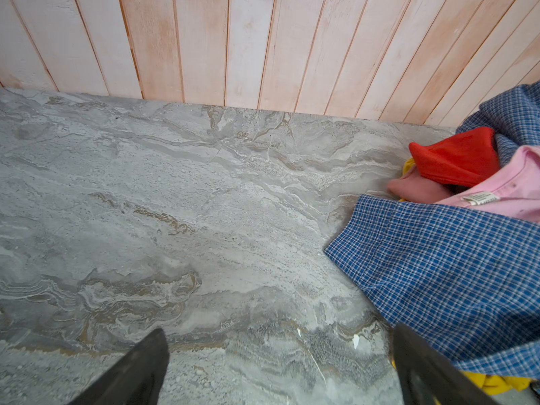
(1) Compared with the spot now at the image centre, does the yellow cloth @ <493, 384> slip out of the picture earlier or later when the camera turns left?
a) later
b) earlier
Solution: b)
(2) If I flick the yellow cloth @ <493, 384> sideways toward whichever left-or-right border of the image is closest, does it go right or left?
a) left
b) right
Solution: b)
